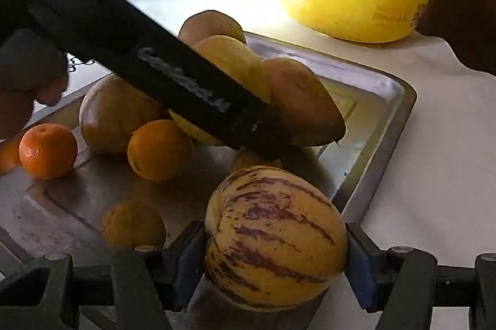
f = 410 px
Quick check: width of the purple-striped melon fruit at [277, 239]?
4.1 centimeters

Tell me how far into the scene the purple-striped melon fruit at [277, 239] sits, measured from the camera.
11.1 centimeters

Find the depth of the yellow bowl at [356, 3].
37.9 centimeters

